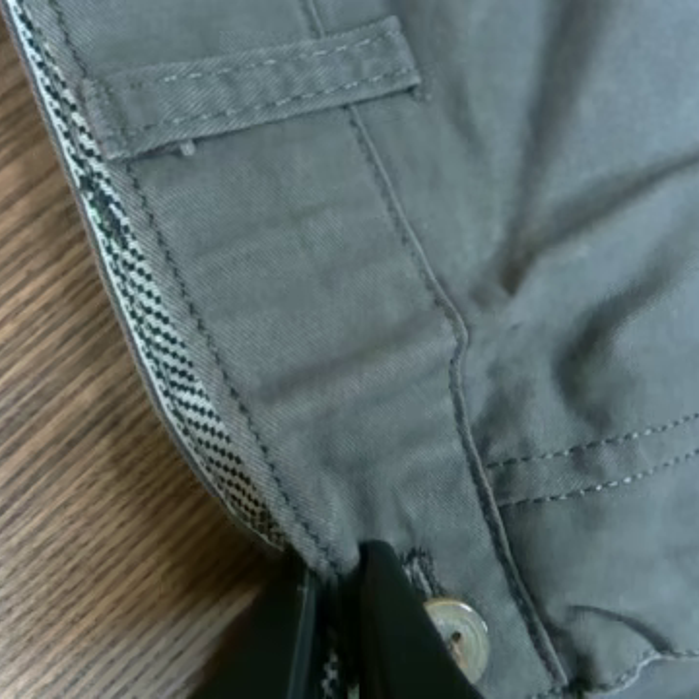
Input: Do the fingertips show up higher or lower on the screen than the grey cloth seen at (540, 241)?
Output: lower
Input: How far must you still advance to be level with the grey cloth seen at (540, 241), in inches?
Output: 1.5 inches
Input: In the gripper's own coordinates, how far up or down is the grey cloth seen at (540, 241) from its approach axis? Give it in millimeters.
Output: 40 millimeters up
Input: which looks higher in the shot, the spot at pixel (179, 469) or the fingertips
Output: the spot at pixel (179, 469)
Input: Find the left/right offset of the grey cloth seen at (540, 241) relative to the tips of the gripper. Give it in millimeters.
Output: 36 millimeters right
